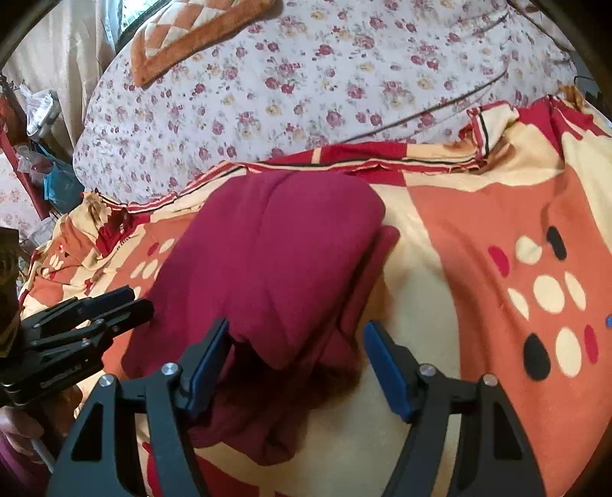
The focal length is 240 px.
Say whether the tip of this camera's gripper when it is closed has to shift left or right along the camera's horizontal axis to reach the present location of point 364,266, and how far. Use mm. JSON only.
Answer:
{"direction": "right", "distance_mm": 50}

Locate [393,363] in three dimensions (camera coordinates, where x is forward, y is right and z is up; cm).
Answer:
(7.8, 3.7, -3.9)

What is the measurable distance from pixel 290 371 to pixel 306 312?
0.117 ft

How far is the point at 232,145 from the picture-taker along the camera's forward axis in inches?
15.19

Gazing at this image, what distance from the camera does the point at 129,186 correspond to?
1.651 feet

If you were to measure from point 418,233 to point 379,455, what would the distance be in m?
0.188

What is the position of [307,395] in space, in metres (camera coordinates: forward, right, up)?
(0.134, 0.008, -0.087)

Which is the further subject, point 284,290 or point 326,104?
point 326,104

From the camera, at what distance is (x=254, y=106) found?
344 millimetres

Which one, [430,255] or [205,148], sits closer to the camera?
[430,255]

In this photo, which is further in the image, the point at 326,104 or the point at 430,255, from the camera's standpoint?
the point at 326,104

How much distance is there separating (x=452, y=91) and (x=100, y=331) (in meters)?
0.508

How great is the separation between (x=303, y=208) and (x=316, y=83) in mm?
294

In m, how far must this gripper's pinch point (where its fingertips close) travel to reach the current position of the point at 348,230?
0.070

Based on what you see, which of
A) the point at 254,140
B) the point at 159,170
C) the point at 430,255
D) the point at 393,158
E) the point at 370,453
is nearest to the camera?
the point at 370,453

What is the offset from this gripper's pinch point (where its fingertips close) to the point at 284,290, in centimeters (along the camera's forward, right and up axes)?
(0.5, -0.7, 2.0)

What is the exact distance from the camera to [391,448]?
10.1 centimetres

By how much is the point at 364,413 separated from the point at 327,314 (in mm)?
70

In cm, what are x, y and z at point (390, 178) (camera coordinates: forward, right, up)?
(29.1, 13.1, 11.5)

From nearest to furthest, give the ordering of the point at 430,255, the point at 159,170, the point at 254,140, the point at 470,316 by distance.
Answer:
the point at 470,316
the point at 430,255
the point at 254,140
the point at 159,170

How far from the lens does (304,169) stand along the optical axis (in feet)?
1.137

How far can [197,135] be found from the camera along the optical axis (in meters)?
0.395

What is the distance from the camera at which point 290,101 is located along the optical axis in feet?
1.071

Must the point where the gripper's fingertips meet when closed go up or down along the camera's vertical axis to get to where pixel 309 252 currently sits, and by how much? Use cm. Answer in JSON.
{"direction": "up", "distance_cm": 4.2}

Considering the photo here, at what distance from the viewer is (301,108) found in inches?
12.84

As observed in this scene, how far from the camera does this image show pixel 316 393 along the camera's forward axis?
0.446 ft

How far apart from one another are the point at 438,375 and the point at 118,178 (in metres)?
0.776
